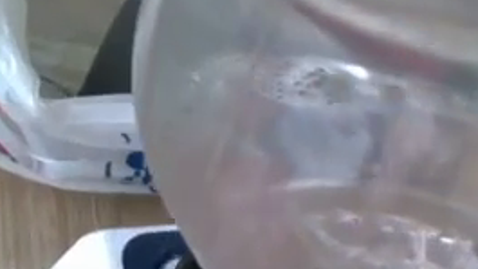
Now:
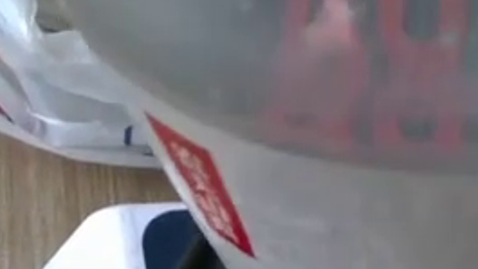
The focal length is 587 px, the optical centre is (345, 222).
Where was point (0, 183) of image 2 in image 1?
[5, 209]
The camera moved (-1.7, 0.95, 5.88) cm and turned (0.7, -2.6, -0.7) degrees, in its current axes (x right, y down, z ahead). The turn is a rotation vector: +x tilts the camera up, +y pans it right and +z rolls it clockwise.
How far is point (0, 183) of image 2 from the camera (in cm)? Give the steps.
In image 1: (5, 209)
Lens distortion: small
Corrected for the turn = (5, 209) rotated by (-0.7, 2.6, 0.7) degrees = (40, 213)
Shift in x = 40 − 0 = 40 px
Pixels from centre = 40 − 345 = -305 px
Depth = (focal length × move right − pixels from centre × move ahead) / shift = (587 × (-1.7) − (-305) × 5.88) / 40 = (-997.9 − (-1793.4)) / 40 = 795.5 / 40 = 19.9 cm
